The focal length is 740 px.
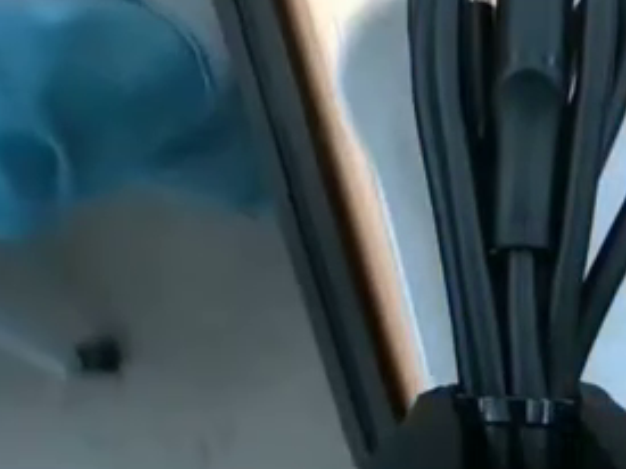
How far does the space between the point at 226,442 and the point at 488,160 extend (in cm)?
101.2

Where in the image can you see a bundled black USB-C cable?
[517,155]

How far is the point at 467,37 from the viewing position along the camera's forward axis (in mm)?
101

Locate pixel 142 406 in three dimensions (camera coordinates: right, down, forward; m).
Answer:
(-0.232, 0.242, 1.074)

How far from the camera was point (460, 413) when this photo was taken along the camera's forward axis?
89 millimetres

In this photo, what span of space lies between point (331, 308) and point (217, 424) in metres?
0.836

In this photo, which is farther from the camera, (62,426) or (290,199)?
(62,426)

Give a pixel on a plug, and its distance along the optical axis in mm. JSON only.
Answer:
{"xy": [517, 21], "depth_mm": 96}

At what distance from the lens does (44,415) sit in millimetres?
1105

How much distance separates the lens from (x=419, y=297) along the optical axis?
206 millimetres

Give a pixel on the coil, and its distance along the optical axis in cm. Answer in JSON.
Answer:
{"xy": [517, 397], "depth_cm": 8.9}

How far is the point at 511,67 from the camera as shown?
0.096 meters

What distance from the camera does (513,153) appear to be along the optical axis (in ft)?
0.311

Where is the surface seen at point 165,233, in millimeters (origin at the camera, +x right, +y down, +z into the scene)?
(-193, 1, 1058)

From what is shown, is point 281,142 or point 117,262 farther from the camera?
point 117,262

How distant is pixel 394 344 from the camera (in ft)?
0.863

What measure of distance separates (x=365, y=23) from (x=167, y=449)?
979 millimetres

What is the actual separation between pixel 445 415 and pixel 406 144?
125 millimetres

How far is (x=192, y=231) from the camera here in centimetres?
105.0

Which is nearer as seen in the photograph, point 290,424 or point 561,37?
point 561,37
